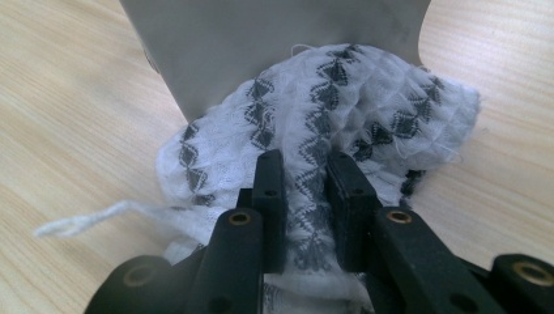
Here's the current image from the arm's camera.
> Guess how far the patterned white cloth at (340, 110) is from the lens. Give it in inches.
Around 3.8 inches
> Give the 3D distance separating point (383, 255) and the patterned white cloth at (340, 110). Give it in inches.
Around 2.0 inches
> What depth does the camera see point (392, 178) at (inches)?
Around 4.5 inches
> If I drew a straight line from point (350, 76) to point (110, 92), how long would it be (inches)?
Around 5.6 inches
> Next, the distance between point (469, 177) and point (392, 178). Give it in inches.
Around 2.1 inches
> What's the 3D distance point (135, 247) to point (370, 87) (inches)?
Around 4.8 inches
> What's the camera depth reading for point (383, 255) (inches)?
Around 2.5 inches
